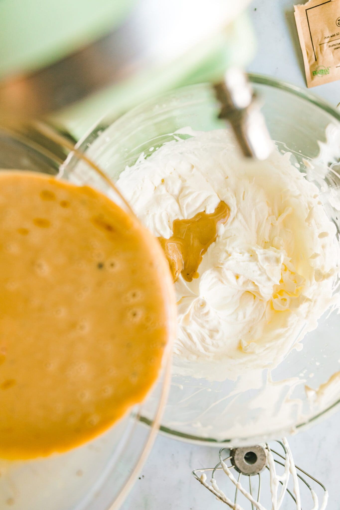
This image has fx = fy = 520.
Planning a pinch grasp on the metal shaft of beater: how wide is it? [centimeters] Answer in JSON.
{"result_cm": 2.0}
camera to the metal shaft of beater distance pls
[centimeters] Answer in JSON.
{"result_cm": 26.3}
